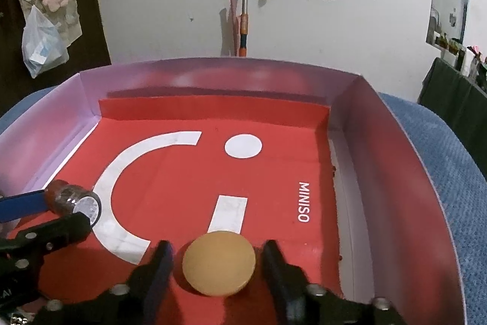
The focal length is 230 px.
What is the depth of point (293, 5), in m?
0.762
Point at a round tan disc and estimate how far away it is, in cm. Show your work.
Location: (219, 263)
Edges: (182, 263), (255, 263)
Size in the image = 255 - 182 = 73 px
Physical size ~ 3.8 cm
Depth = focal length * physical size / size in the image = 230 * 3.8 / 73 = 12.0 cm
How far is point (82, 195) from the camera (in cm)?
14.4
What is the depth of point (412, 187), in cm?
8.8
